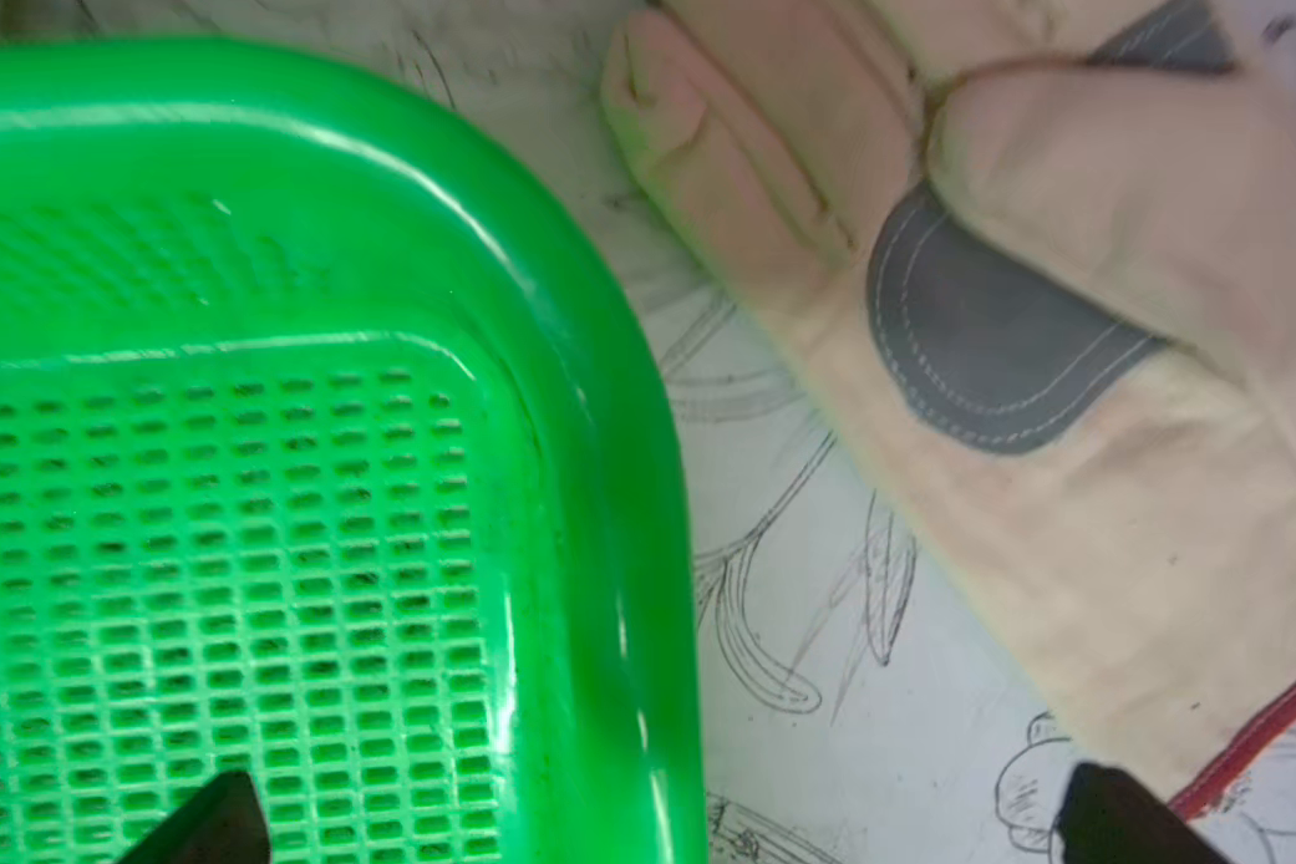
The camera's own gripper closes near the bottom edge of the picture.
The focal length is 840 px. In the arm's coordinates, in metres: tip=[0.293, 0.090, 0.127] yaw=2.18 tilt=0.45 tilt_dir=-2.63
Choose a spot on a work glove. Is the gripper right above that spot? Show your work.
Work glove: at (1045, 234)
Spot straight below the gripper: (666, 735)
Offset right in the image ≈ 0.092 m
Offset up in the image ≈ 0.074 m
Image right, in the arm's axes = (cos(yaw), sin(yaw)) = (cos(2.18), sin(2.18)) = (-0.572, 0.820)
Image up, in the arm's axes = (-sin(yaw), cos(yaw)) = (-0.820, -0.572)
Move = offset right · image right + offset up · image up = 0.092 · (-0.572, 0.820) + 0.074 · (-0.820, -0.572) = (-0.113, 0.033) m
Target = tip + move = (0.293, 0.090) + (-0.113, 0.033) = (0.180, 0.123) m
Length of the move = √((-0.113)² + 0.033²) = 0.118 m
Lined up (within 0.02 m)? 0.118 ≥ 0.02, so no
